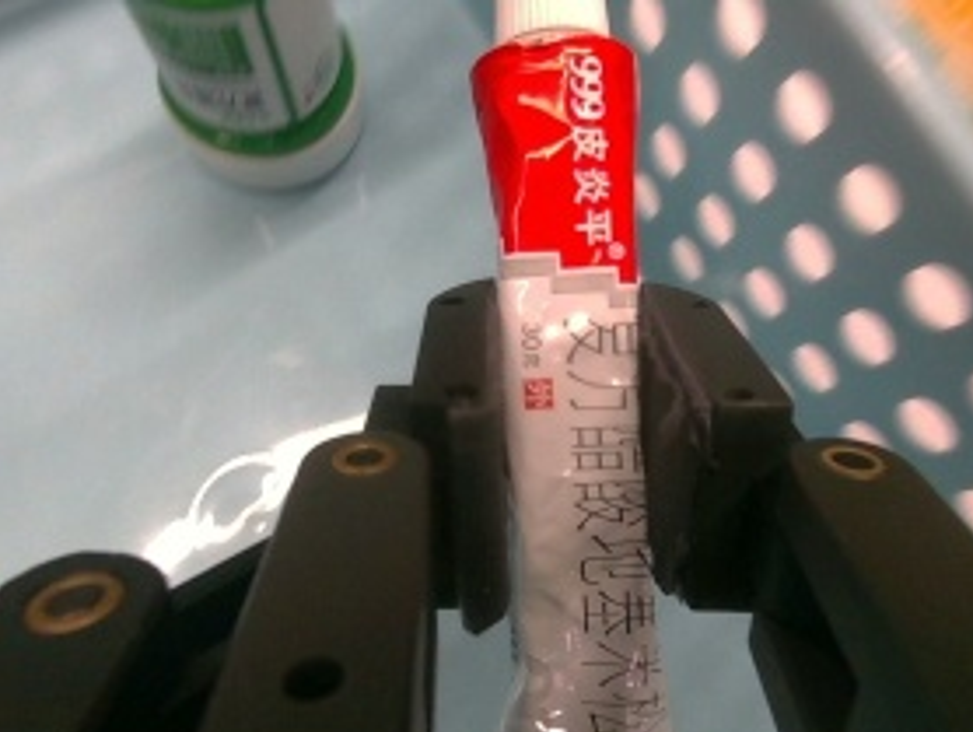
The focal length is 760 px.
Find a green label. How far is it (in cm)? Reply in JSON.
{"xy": [253, 89], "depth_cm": 13.4}
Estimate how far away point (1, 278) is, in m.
0.158
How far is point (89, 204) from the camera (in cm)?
16.2
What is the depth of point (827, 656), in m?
0.076
